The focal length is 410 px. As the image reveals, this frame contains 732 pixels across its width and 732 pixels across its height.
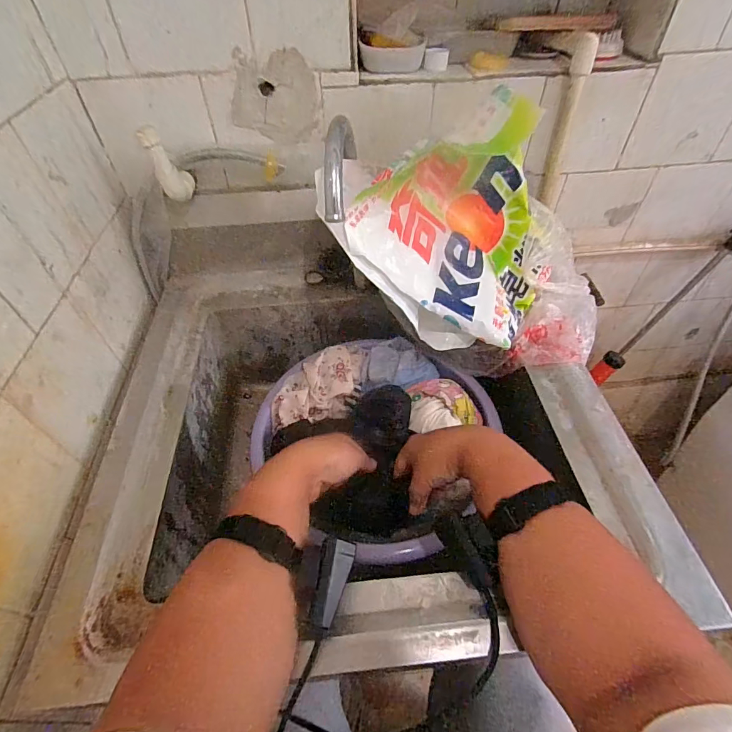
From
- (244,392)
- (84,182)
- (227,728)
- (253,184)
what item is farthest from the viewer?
(244,392)

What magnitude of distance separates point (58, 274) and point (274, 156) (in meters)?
0.317

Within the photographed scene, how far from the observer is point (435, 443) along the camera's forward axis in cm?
43.1

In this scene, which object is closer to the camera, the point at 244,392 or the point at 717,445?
the point at 244,392

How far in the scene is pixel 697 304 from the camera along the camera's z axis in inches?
33.79

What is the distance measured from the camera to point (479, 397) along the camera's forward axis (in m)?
0.588

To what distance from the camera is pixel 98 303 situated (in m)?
0.527

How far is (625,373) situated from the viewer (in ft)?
3.508

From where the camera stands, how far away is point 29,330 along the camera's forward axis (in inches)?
16.19

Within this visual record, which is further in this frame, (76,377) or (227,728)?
(76,377)

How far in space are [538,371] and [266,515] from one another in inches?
14.87

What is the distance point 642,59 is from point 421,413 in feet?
1.796

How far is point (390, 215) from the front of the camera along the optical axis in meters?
0.521

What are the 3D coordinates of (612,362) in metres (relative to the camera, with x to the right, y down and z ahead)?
(0.546, -0.008, 0.905)

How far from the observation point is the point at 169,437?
48.1 cm

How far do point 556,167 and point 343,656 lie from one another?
2.233ft

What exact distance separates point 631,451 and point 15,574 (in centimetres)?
61.9

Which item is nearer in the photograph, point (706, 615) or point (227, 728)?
point (227, 728)

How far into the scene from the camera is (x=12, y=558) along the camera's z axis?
0.365 metres

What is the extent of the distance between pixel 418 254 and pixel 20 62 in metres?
0.486

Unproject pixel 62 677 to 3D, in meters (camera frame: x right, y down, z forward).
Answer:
(-0.246, 0.253, 0.331)

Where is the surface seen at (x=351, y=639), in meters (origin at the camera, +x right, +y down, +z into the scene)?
(-0.013, 0.237, 0.353)

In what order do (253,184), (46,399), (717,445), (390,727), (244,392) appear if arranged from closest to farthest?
(390,727)
(46,399)
(253,184)
(244,392)
(717,445)
